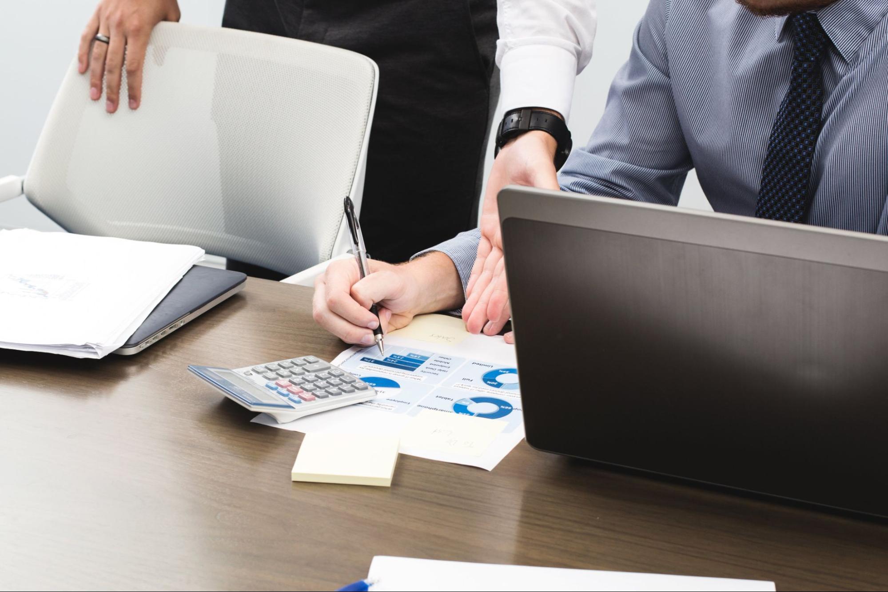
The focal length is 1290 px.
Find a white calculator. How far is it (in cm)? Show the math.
Location: (288, 386)
Edge pixels: (188, 368), (375, 391)
Size in pixels = √((375 − 188)² + (391 − 368)²) = 188 px
True size ≈ 14.3 cm
Distance from the camera = focal length × true size ÷ size in pixels = 1290 × 14.3 ÷ 188 = 98.1 cm
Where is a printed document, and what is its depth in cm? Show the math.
Location: (432, 394)
Edge pixels: (258, 415), (519, 394)
Size in pixels = √((519 − 258)² + (415 − 394)²) = 262 px
True size ≈ 20.4 cm
Distance from the camera = focal length × true size ÷ size in pixels = 1290 × 20.4 ÷ 262 = 100.4 cm
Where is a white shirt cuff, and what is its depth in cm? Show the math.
Location: (537, 78)
Edge pixels: (500, 76), (574, 79)
Size in pixels = √((574 − 500)² + (79 − 76)²) = 74 px
True size ≈ 7.8 cm
Distance from the camera = focal length × true size ÷ size in pixels = 1290 × 7.8 ÷ 74 = 136.0 cm
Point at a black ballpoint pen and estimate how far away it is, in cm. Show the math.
Location: (362, 264)
Edge pixels: (346, 196), (384, 354)
Size in pixels = √((384 − 346)² + (354 − 196)²) = 163 px
True size ≈ 14.6 cm
Distance from the camera = focal length × true size ÷ size in pixels = 1290 × 14.6 ÷ 163 = 115.5 cm
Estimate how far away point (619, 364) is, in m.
0.841
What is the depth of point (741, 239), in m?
0.780
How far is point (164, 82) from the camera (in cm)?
144.2
